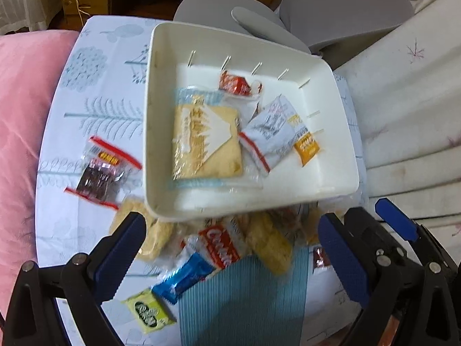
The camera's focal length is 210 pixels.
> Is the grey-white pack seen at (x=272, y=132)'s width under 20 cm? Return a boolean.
True
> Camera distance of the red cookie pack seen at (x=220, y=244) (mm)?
257 mm
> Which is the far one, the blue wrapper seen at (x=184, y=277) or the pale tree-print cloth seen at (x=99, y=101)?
The pale tree-print cloth
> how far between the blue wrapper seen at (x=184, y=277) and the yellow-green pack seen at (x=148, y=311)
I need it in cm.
7.7 cm
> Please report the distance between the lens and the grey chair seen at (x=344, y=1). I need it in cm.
47.2 cm
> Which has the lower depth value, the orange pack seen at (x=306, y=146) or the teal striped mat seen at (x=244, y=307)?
The teal striped mat
